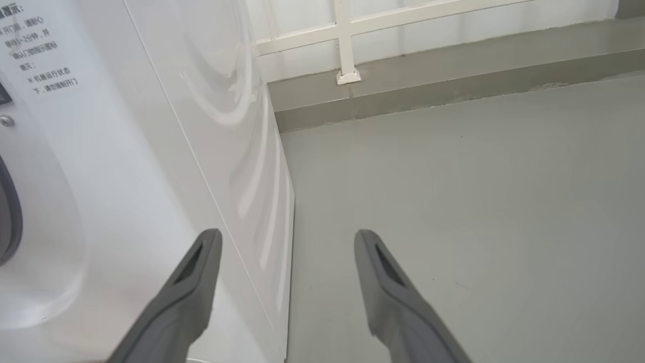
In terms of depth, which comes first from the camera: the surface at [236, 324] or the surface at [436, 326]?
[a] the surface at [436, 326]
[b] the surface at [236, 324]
[a]
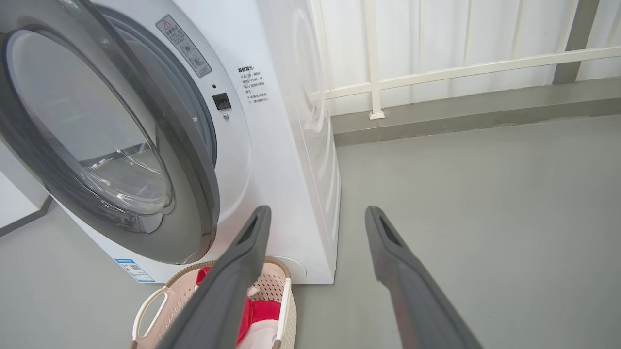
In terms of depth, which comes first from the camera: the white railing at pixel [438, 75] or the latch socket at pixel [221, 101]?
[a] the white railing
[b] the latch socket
[b]
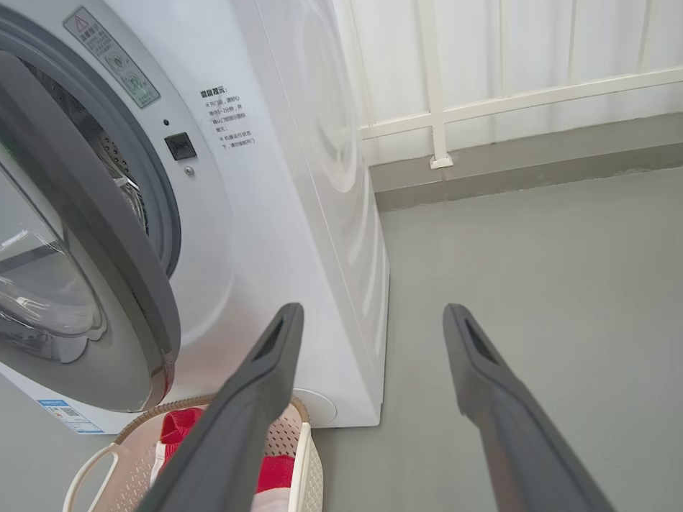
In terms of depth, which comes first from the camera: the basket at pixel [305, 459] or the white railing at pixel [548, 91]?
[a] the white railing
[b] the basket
[b]
